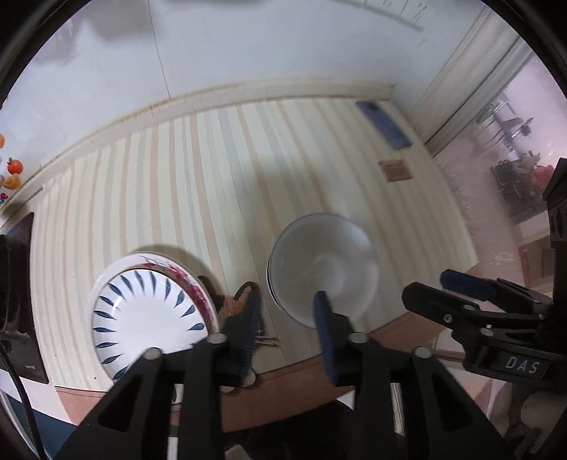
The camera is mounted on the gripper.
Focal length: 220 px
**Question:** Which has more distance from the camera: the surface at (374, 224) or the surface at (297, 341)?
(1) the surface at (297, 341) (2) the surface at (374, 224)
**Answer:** 2

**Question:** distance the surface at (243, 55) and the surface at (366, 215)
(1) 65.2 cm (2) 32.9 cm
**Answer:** 2

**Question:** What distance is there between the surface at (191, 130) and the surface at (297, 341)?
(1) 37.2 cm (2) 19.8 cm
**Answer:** 1

